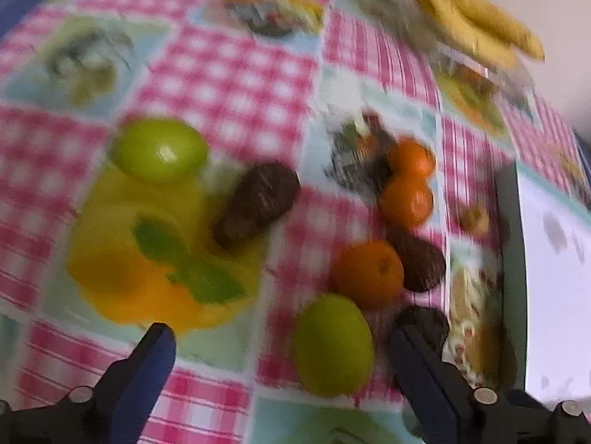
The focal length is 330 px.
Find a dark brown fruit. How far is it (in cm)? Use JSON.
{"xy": [265, 194], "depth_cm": 16.9}
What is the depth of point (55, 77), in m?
0.188
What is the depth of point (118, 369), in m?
0.075
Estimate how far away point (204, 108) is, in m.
0.211
